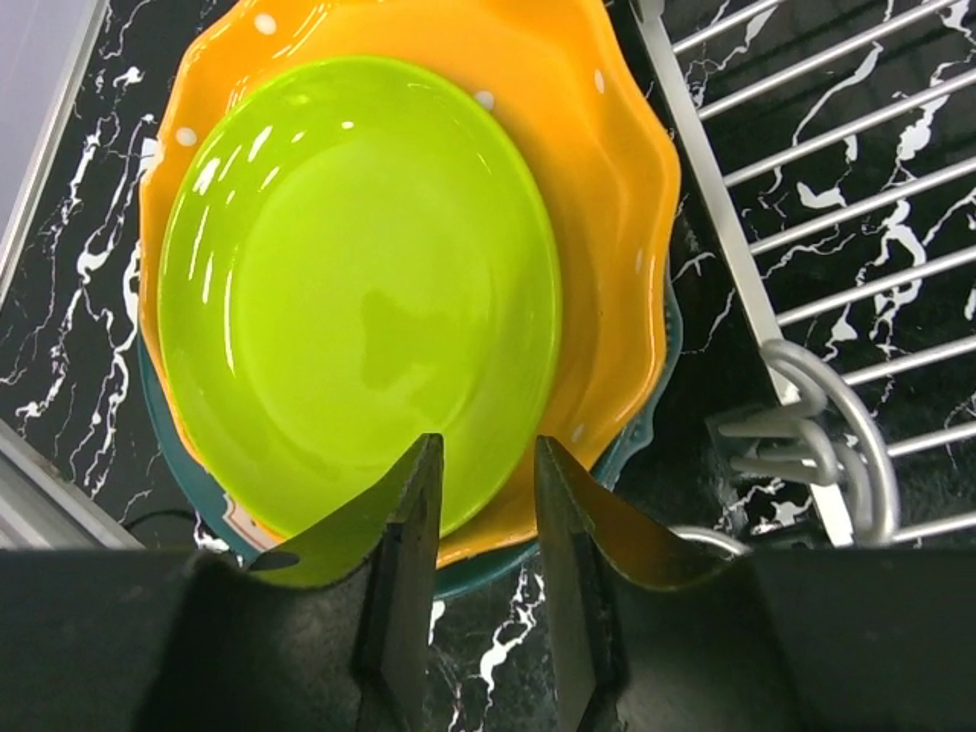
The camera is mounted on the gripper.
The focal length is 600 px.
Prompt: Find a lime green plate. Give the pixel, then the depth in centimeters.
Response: (349, 290), 19 cm

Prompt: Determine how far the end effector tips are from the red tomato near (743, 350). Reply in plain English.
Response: I can't see the red tomato here.

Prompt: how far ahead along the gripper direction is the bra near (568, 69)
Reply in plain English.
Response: This photo doesn't show any bra.

